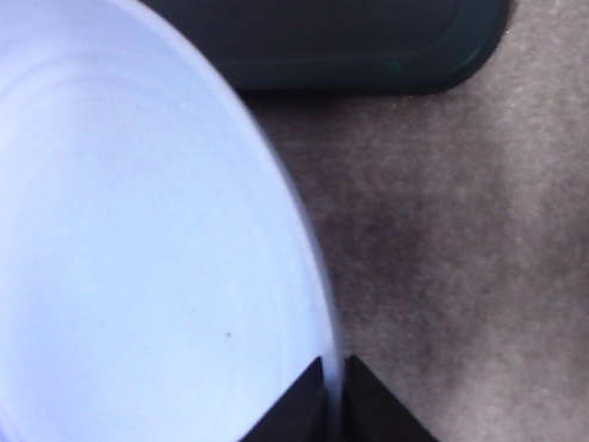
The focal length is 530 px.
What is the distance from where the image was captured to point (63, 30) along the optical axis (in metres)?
0.14

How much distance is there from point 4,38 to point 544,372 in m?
0.17

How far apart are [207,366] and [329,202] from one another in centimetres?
7.0

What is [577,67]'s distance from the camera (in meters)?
0.15

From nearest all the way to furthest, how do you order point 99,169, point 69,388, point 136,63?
point 136,63
point 99,169
point 69,388

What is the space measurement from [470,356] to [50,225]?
0.450ft

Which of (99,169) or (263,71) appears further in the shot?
(263,71)

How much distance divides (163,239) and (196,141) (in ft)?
0.10

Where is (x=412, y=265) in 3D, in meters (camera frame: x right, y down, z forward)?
(0.038, 0.014, 0.167)

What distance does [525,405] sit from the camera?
146mm

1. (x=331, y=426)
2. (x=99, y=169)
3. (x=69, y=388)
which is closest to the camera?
(x=331, y=426)

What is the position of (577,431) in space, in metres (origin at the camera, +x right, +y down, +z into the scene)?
(0.077, 0.057, 0.139)

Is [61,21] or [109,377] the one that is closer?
[61,21]

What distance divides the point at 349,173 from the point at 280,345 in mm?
72

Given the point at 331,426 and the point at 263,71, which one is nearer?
the point at 331,426

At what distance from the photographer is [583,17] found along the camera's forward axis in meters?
0.15

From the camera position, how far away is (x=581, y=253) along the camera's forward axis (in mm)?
143

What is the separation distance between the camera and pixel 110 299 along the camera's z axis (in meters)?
0.17

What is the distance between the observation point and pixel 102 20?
13.5 centimetres

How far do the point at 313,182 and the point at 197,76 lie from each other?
0.07m

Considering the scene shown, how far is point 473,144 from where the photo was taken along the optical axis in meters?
0.16

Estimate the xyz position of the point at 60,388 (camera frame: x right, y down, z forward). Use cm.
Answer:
(-7.8, 5.6, 18.5)

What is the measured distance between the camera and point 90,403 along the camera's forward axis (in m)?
0.18
